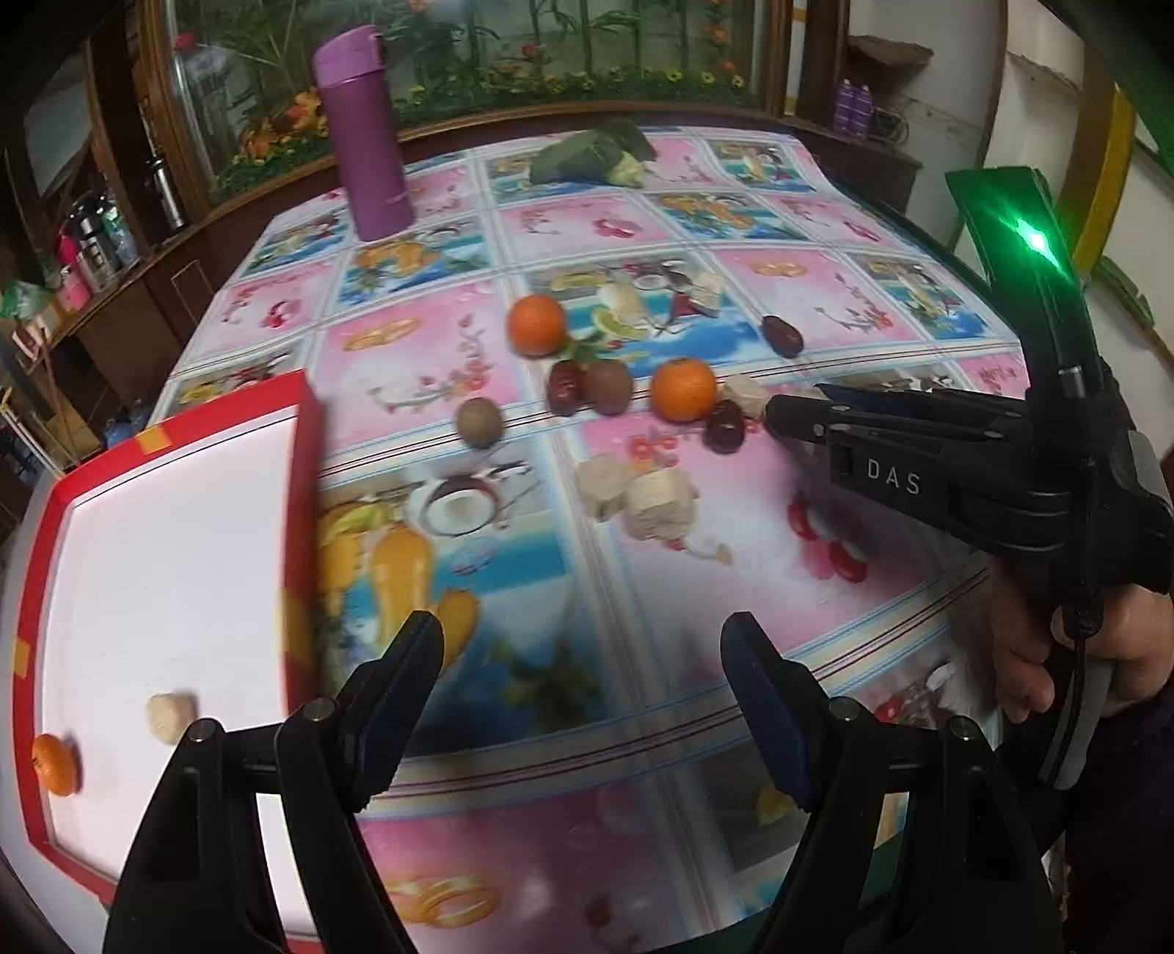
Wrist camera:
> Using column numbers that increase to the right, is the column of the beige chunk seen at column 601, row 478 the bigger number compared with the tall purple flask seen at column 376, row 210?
yes
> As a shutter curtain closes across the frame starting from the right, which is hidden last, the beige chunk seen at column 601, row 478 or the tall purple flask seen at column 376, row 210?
the tall purple flask
